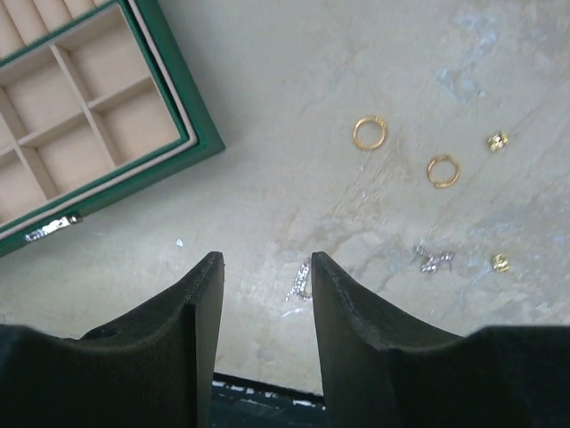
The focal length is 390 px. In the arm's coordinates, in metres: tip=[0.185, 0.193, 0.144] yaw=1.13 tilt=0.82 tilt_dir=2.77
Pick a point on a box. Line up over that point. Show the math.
Box: pixel (76, 122)
Spot straight below the gripper: (283, 226)
Offset right in the image ≈ -0.124 m
Offset up in the image ≈ 0.069 m
Image right, in the arm's axes = (cos(yaw), sin(yaw)) = (cos(1.13), sin(1.13)) = (0.427, 0.904)
Image up, in the arm's axes = (-sin(yaw), cos(yaw)) = (-0.904, 0.427)
Move = offset right · image right + offset up · image up = -0.124 · (0.427, 0.904) + 0.069 · (-0.904, 0.427) = (-0.115, -0.083) m
Goal = tip + move = (0.185, 0.193) + (-0.115, -0.083) = (0.070, 0.110) m
Length of the move = √((-0.115)² + (-0.083)²) = 0.142 m
Lined up to begin with (within 0.02 m)? 0.142 ≥ 0.02, so no
